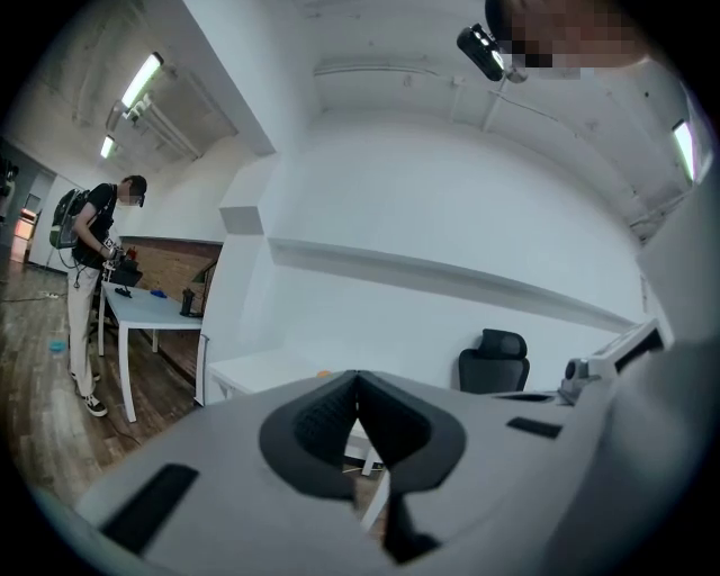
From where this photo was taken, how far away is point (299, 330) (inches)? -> 43.3
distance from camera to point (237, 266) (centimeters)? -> 104.3
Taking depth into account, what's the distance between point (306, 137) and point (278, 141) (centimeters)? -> 40.3
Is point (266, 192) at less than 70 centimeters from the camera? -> No
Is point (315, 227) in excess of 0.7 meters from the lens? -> Yes
